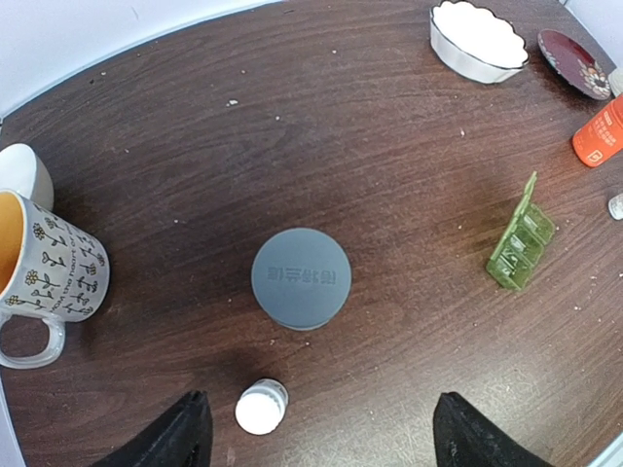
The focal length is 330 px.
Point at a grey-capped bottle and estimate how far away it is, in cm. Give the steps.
Pixel: (302, 277)
Opposite edges: (265, 242), (336, 312)
Apparent size = sqrt((336 - 265)^2 + (312 - 242)^2) = 100 px
Physical size: about 5.2 cm
Depth = focal length * physical size / apparent size = 330 * 5.2 / 100 = 17.2 cm
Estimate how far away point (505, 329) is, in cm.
26.8
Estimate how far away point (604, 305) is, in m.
0.276
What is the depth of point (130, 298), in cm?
26.1
